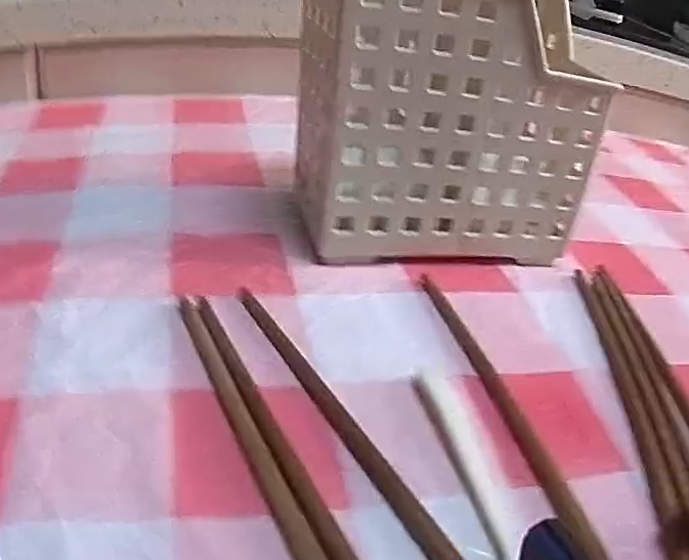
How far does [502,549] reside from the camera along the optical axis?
18.1 cm

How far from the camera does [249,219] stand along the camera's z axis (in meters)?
0.341

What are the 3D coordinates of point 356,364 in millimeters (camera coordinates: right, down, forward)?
(5, 33, 250)

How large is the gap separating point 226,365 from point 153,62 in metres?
0.354

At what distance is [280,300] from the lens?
280mm

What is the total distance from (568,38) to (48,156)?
0.336 metres

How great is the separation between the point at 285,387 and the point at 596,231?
0.259m

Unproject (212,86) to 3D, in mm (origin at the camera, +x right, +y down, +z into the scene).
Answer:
(-109, -168, 519)

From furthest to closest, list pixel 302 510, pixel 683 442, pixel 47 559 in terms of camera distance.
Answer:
pixel 683 442, pixel 302 510, pixel 47 559

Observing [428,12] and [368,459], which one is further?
[428,12]

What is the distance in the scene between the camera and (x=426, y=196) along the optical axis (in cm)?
29.9

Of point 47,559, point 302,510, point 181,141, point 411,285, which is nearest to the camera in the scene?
point 47,559

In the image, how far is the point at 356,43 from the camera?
9.81 inches

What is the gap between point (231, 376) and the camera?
0.760ft

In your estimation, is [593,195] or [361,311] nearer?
[361,311]

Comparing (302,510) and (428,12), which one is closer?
(302,510)

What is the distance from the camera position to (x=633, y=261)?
37.0 cm

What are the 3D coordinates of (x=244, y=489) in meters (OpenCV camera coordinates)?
(-0.031, 0.066, 0.190)

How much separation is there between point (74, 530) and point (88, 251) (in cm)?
16.5

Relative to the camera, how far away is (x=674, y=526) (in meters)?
0.193

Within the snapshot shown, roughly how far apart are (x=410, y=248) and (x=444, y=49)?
0.100 m

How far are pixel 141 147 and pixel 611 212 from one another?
0.334 metres

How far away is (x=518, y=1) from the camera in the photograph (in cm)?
25.0
